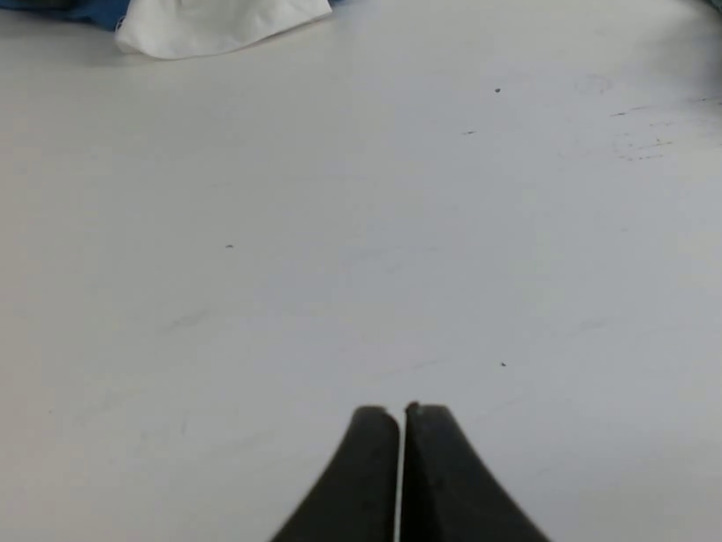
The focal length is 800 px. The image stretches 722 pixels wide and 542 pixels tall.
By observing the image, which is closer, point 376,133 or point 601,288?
point 601,288

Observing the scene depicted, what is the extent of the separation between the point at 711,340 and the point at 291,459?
15.9 cm

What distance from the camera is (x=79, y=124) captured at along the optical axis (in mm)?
478

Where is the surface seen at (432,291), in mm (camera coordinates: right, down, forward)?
(30, 8, 331)

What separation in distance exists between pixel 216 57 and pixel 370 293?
10.44 inches

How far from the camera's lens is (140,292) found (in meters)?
0.352

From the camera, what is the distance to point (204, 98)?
0.486 m

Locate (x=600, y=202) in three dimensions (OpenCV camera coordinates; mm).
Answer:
(110, -31, 362)

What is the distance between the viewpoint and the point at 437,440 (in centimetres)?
10.3

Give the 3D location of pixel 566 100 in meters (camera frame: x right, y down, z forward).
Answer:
(0.113, -0.094, 0.435)

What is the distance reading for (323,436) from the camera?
28.1 cm

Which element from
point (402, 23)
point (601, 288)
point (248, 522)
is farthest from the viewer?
point (402, 23)

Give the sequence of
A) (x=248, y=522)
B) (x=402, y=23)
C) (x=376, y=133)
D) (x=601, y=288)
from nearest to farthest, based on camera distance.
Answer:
1. (x=248, y=522)
2. (x=601, y=288)
3. (x=376, y=133)
4. (x=402, y=23)

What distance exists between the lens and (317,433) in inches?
11.09

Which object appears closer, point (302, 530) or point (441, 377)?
point (302, 530)

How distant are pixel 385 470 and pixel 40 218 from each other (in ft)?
1.164

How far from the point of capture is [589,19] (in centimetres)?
51.0

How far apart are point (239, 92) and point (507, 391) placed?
0.925ft

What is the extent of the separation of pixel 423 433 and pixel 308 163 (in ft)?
1.060

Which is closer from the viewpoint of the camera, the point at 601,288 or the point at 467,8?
the point at 601,288

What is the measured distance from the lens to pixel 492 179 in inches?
15.23

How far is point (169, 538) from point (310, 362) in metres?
0.083

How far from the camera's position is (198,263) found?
364 millimetres
